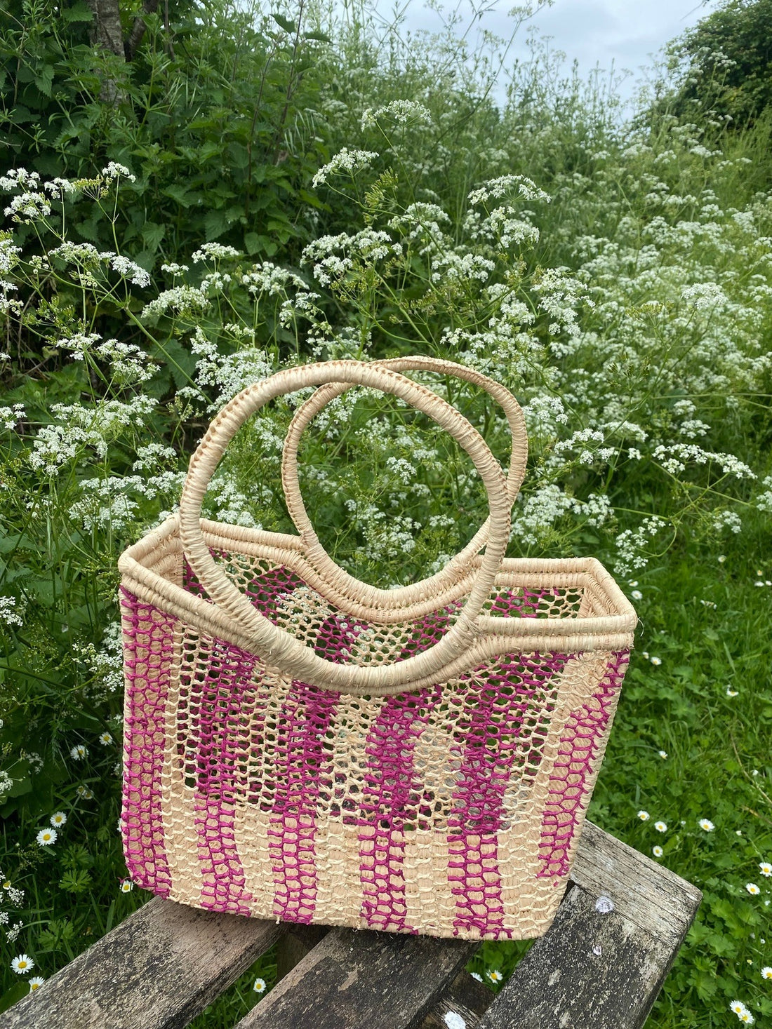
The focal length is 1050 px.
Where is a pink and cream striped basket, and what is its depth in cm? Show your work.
Position in the image: (362, 703)
Endpoints: (123, 559), (577, 835)
Size in pixels = √((577 − 123)² + (835 − 559)²) = 531 px
Actual size ≈ 34.4 cm
Depth = focal length × actual size ÷ size in pixels = 1050 × 34.4 ÷ 531 = 68.0 cm
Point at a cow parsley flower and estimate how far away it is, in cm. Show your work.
Position in the image: (397, 113)
Endpoints: (362, 116), (428, 111)
Size in pixels = √((428 − 362)² + (116 − 111)²) = 66 px
Actual size ≈ 7.6 cm
Depth = focal length × actual size ÷ size in pixels = 1050 × 7.6 ÷ 66 = 120.9 cm
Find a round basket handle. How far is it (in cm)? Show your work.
Position in the image: (281, 639)
Endpoints: (275, 374), (405, 685)
Size in pixels = √((405 − 275)² + (685 − 374)²) = 337 px
Actual size ≈ 19.7 cm
Depth = focal length × actual size ÷ size in pixels = 1050 × 19.7 ÷ 337 = 61.4 cm
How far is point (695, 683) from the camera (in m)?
1.184
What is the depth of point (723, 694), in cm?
116.7
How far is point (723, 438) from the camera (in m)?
1.605
